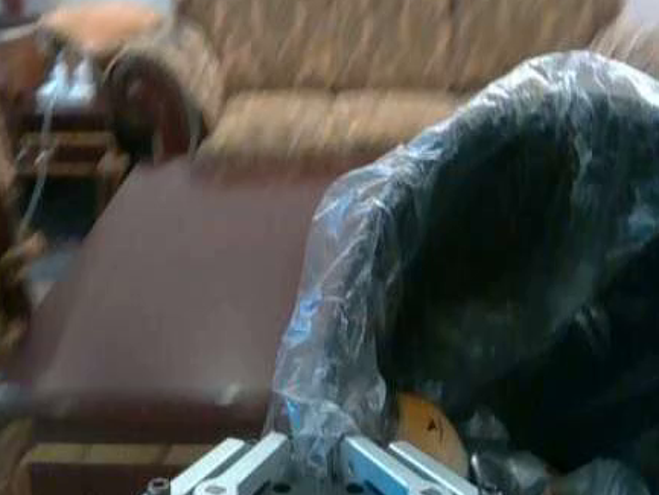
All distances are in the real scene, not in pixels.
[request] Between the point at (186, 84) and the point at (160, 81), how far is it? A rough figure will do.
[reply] Around 0.1 m.
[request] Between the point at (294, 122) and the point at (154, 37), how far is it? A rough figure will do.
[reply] Close to 0.6 m.
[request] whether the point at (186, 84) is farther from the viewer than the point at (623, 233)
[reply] Yes
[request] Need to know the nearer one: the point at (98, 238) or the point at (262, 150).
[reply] That's the point at (98, 238).
